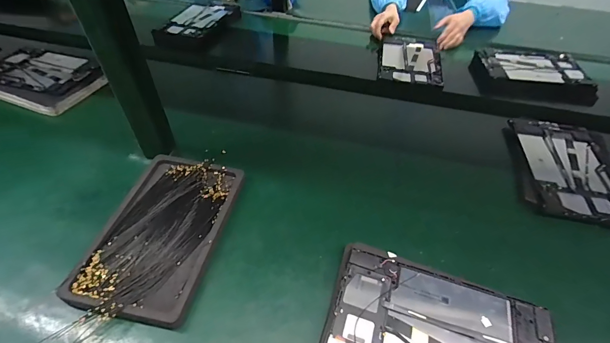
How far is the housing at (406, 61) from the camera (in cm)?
86.7
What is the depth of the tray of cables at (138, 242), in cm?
46.5
